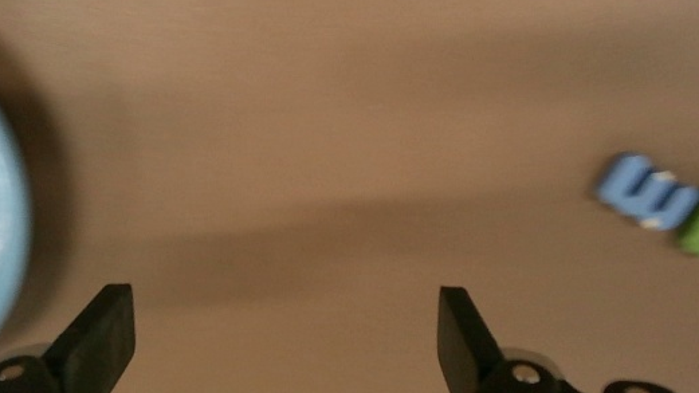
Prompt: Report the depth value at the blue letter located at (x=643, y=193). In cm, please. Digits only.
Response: 23.0

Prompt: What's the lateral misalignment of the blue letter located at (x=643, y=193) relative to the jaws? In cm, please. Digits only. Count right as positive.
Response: 15.5

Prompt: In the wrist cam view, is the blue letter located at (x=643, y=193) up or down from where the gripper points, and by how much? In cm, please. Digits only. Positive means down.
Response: -2.3

